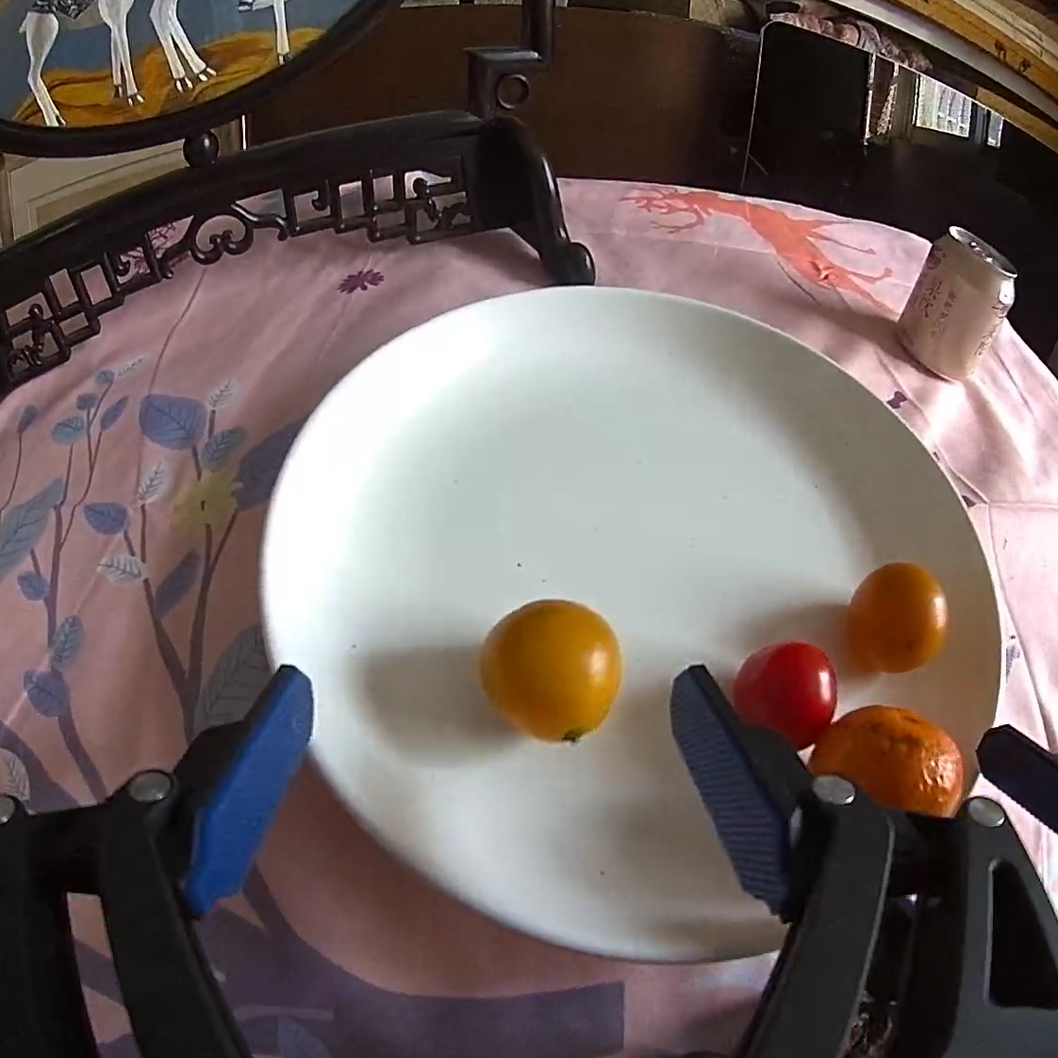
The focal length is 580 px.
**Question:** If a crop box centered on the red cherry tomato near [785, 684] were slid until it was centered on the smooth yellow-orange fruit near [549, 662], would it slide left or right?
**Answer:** left

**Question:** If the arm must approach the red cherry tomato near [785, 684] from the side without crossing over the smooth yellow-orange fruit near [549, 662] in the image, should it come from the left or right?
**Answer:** right

